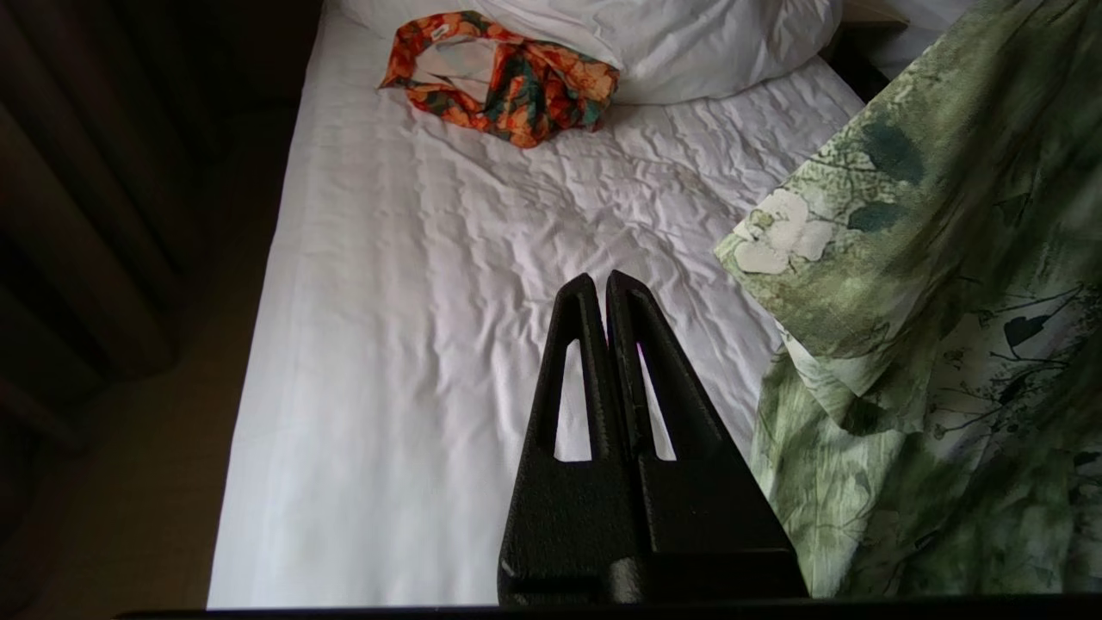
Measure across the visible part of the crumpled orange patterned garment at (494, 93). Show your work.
Physical span ≈ 18.9 cm
Edges: (480, 130), (517, 34)
Span in pixels = √((517 − 480)² + (130 − 34)²) = 103 px
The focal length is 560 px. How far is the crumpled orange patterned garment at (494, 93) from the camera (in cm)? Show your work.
Depth = focal length × physical span ÷ span in pixels = 560 × 18.9 ÷ 103 = 102.8 cm
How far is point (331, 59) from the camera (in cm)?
116.2
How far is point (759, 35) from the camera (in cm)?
109.6
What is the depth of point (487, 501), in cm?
58.5
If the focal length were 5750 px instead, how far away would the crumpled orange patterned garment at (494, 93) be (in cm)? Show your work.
Depth = focal length × physical span ÷ span in pixels = 5750 × 18.9 ÷ 103 = 1055.1 cm
